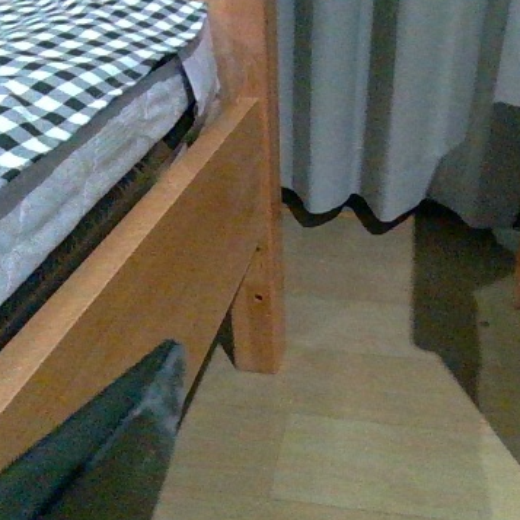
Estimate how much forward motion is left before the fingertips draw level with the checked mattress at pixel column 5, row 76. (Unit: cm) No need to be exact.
In the pointing direction, the distance still to close between the jaws and the checked mattress at pixel column 5, row 76 is 23 centimeters.
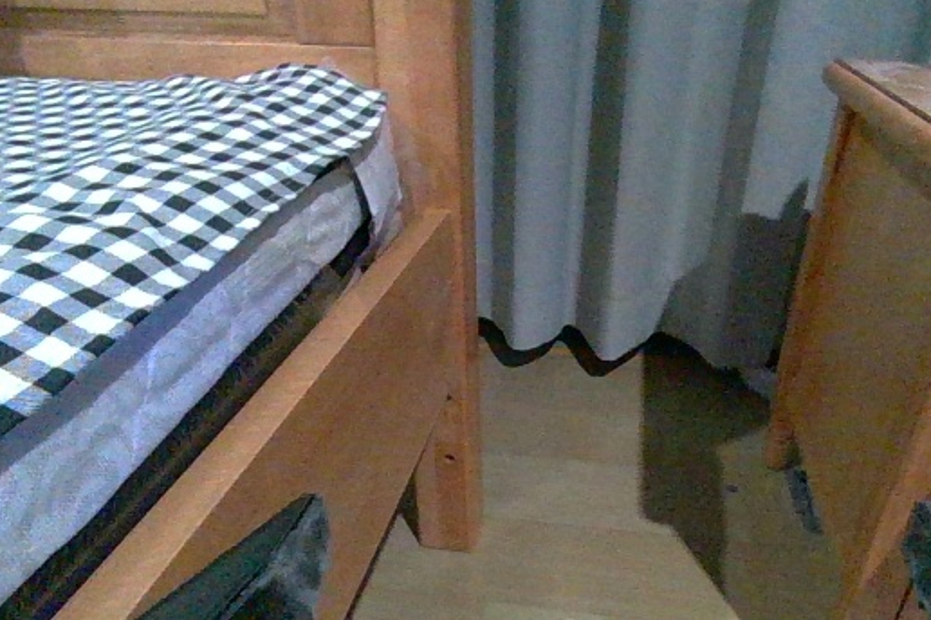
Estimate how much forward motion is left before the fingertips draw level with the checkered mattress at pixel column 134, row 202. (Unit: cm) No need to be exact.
In the pointing direction, the distance still to close between the jaws and the checkered mattress at pixel column 134, row 202 is 21 centimeters.
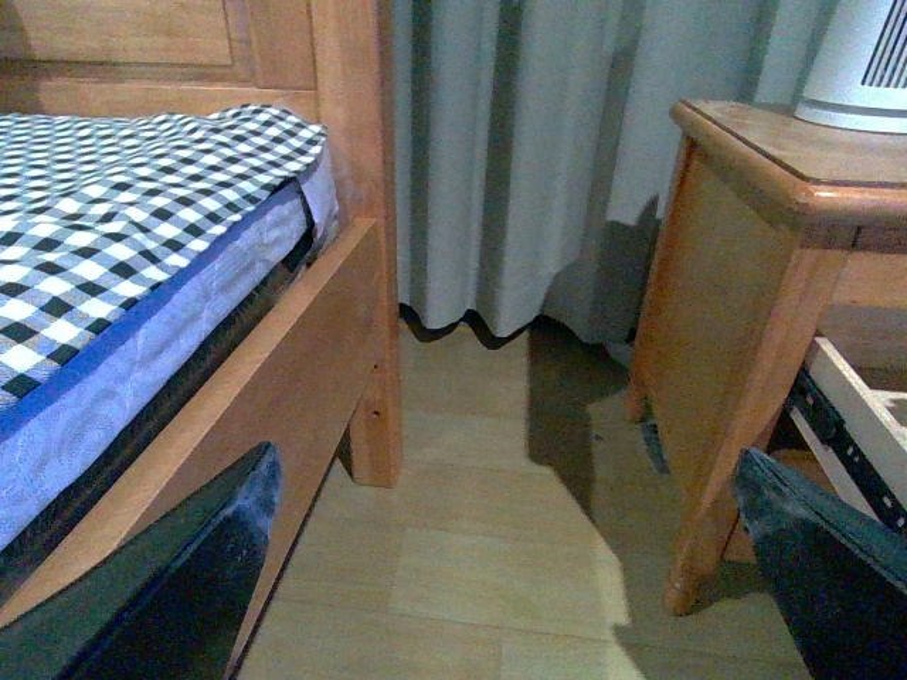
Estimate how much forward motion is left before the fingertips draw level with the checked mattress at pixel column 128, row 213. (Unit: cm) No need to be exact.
In the pointing direction, the distance still to close between the jaws and the checked mattress at pixel column 128, row 213 is 21 centimeters.
